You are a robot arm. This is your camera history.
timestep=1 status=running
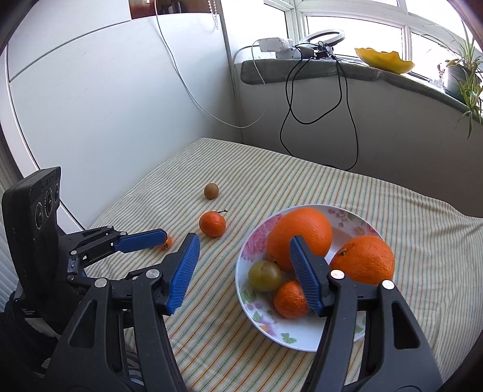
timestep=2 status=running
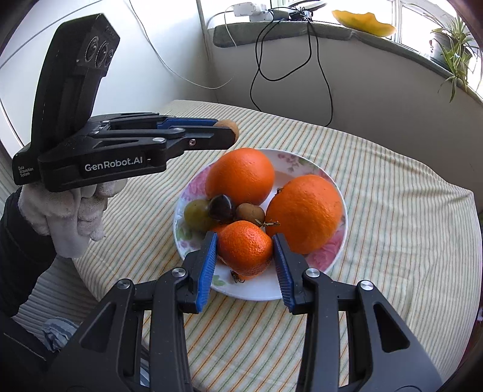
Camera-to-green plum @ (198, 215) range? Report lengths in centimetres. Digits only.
17.2
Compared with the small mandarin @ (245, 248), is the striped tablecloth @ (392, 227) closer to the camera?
No
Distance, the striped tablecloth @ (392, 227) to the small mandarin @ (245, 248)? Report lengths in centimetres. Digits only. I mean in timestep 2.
19.8
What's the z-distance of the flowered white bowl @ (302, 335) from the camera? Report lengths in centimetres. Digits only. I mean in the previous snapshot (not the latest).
12.3
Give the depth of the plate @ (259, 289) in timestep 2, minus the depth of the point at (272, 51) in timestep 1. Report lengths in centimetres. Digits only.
-31.5
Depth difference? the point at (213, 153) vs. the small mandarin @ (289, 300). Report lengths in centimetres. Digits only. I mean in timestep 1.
29.1
